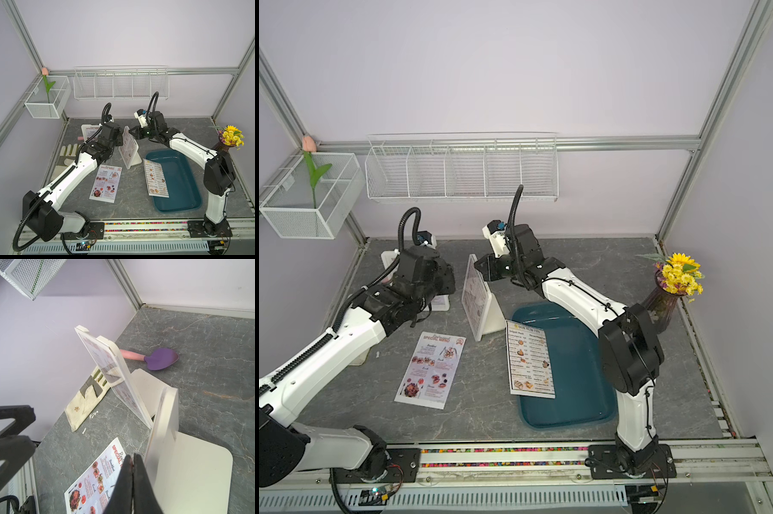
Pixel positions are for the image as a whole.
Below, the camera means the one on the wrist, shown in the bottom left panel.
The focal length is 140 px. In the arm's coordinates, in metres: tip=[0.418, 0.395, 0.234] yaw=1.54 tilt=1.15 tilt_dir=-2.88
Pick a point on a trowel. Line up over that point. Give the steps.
Trowel: at (160, 362)
Going straight down, the gripper lands at: (198, 479)
Gap right in the picture ≈ -0.036 m
Gap up in the picture ≈ 0.256 m
Picture right, in the arm's axes = (cos(yaw), sin(yaw)) = (cos(1.54), sin(1.54)) = (0.031, 1.000)
Picture up, in the arm's axes = (-sin(yaw), cos(yaw)) = (-1.000, 0.031)
Move = gap right × picture right + gap up × picture up = -0.036 × (0.031, 1.000) + 0.256 × (-1.000, 0.031) = (-0.257, -0.028) m
Target = tip + move = (0.418, 0.395) + (-0.257, -0.028) = (0.161, 0.367) m
Distance to move = √((-0.257)² + (-0.028)²) = 0.259 m
Lined up to begin with (within 0.02 m)? 0.259 ≥ 0.02, so no
